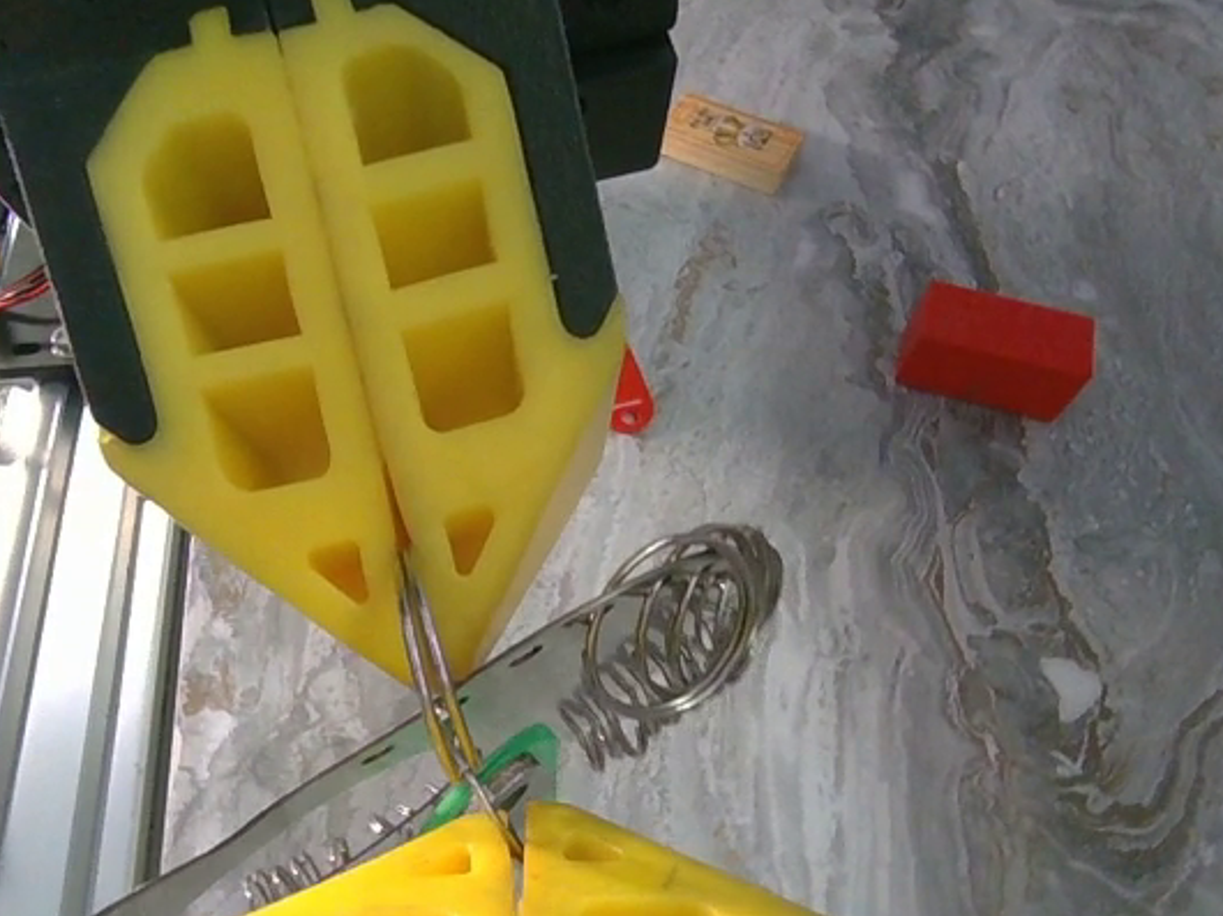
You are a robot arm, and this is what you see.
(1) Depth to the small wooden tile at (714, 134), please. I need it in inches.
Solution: 15.9
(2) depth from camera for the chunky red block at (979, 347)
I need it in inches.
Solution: 12.7
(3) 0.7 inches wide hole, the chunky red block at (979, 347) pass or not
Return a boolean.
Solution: false
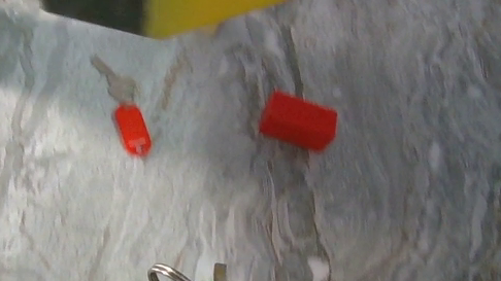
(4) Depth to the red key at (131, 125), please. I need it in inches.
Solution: 13.0
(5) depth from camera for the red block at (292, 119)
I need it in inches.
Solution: 13.3
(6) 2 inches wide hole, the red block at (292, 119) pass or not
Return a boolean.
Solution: true
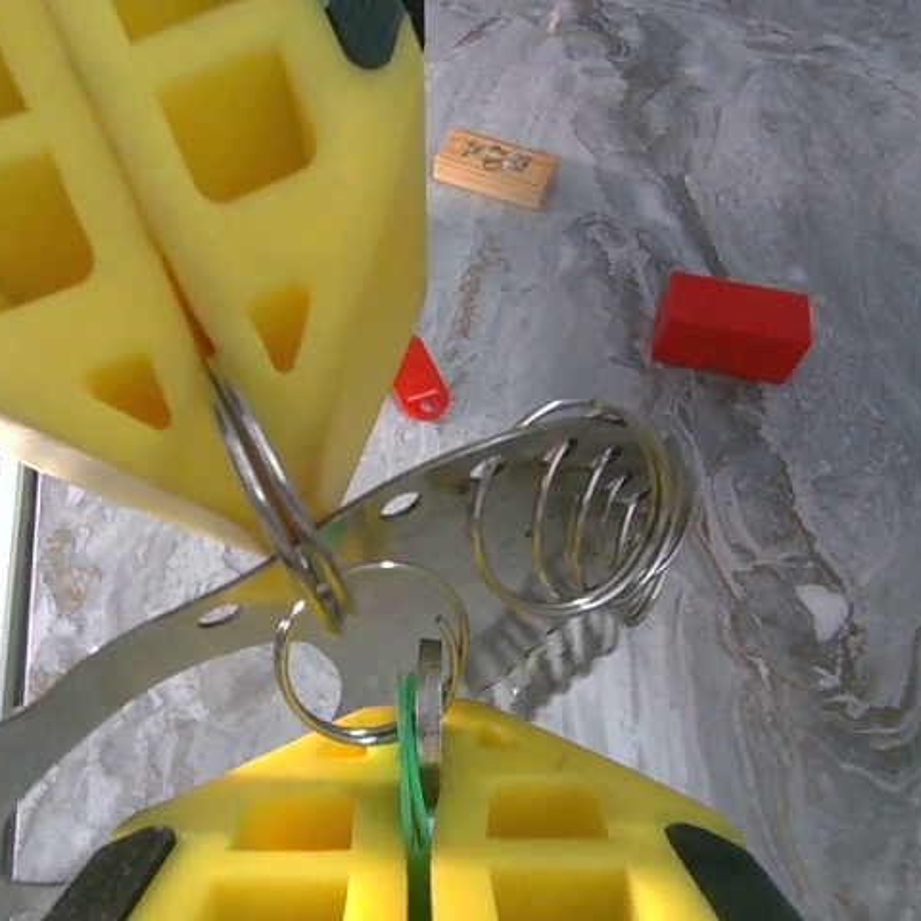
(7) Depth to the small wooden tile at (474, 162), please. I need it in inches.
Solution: 15.6
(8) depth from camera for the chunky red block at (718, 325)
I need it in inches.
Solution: 12.5
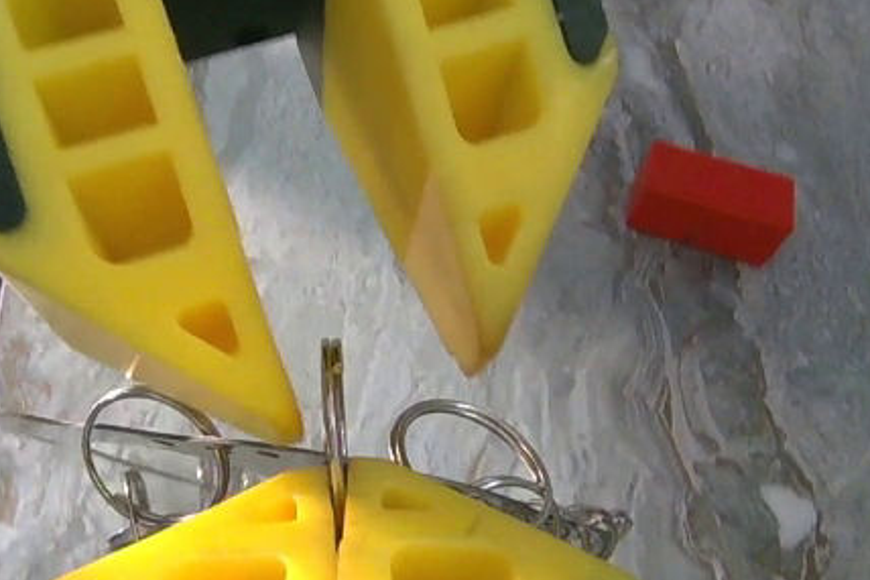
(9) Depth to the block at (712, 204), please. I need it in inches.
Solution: 12.8
